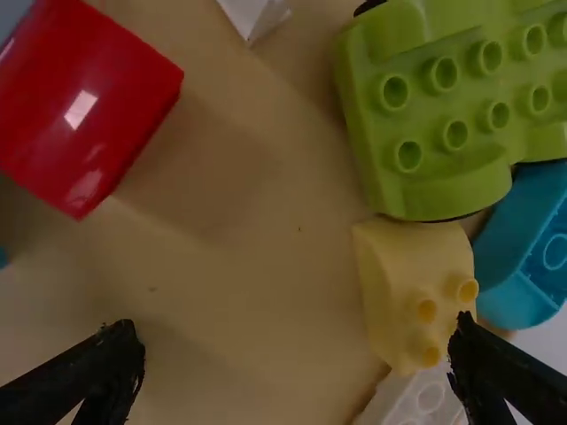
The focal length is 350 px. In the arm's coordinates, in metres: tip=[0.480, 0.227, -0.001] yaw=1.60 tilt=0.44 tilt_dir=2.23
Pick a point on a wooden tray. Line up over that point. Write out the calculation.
Wooden tray: pixel (240, 249)
Where the gripper would land: (273, 312)
Error right in the image ~ -0.009 m
Error up in the image ~ 0.022 m
Image right, in the arm's axes = (cos(yaw), sin(yaw)) = (cos(1.60), sin(1.60)) = (-0.029, 1.000)
Image up, in the arm's axes = (-sin(yaw), cos(yaw)) = (-1.000, -0.029)
Move = error right * image right + error up * image up = -0.009 * (-0.029, 1.000) + 0.022 * (-1.000, -0.029) = (-0.022, -0.010) m
New position = tip + move = (0.480, 0.227) + (-0.022, -0.010) = (0.458, 0.217) m
Length of the move = sqrt((-0.022)**2 + (-0.010)**2) = 0.024 m
Already lined up (within 0.02 m)? 0.024 >= 0.02, so no
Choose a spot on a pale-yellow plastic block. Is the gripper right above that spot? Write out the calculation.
Pale-yellow plastic block: pixel (389, 279)
Where the gripper would land: (273, 312)
Error right in the image ~ 0.030 m
Error up in the image ~ 0.014 m
Image right, in the arm's axes = (cos(yaw), sin(yaw)) = (cos(1.60), sin(1.60)) = (-0.029, 1.000)
Image up, in the arm's axes = (-sin(yaw), cos(yaw)) = (-1.000, -0.029)
Move = error right * image right + error up * image up = 0.030 * (-0.029, 1.000) + 0.014 * (-1.000, -0.029) = (-0.015, 0.030) m
New position = tip + move = (0.480, 0.227) + (-0.015, 0.030) = (0.465, 0.257) m
Length of the move = sqrt((-0.015)**2 + 0.030**2) = 0.034 m
Lined up (within 0.02 m)? 0.034 >= 0.02, so no
